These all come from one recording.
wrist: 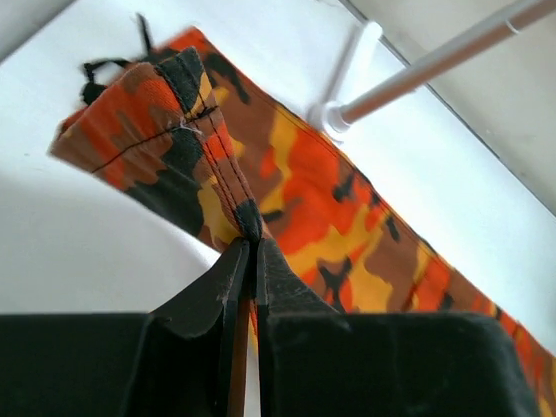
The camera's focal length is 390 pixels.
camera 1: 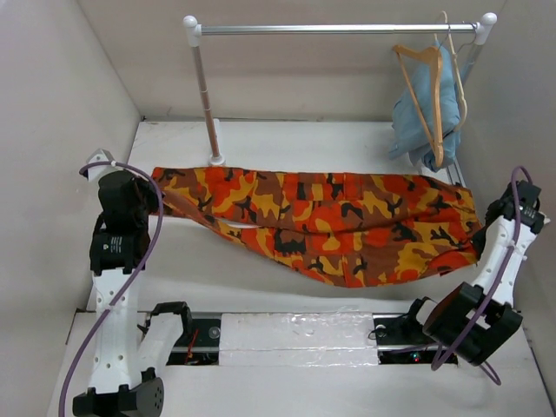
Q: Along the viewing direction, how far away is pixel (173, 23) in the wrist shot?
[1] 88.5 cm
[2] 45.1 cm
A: [2]
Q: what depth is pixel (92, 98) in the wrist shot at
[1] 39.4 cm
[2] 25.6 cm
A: [1]
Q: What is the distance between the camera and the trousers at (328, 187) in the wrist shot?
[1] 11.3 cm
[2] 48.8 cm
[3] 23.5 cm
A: [2]
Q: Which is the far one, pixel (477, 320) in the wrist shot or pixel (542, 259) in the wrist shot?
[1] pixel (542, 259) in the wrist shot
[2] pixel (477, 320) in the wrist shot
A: [1]
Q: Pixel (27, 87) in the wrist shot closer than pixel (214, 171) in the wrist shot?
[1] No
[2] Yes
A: [1]
